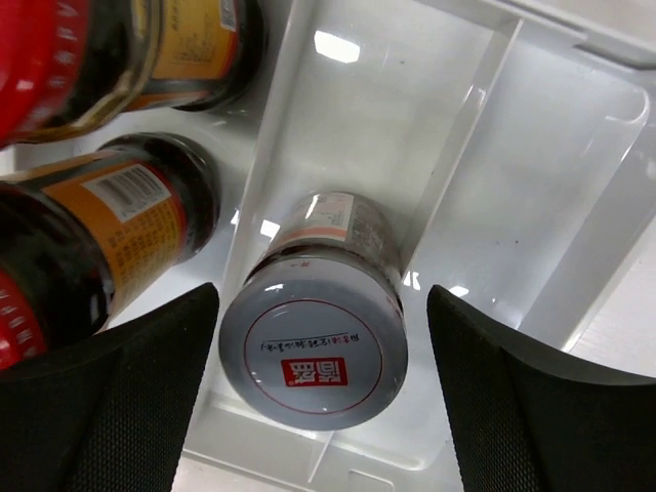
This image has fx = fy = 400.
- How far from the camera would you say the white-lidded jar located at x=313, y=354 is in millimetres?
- approximately 125 mm
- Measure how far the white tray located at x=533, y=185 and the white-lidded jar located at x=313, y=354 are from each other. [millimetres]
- approximately 137 mm
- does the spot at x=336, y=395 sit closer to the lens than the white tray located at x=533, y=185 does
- yes
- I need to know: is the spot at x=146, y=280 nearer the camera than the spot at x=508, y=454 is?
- no
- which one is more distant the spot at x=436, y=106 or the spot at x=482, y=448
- the spot at x=436, y=106
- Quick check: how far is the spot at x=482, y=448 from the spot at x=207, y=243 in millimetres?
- approximately 172 mm
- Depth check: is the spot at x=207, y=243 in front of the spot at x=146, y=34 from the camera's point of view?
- no
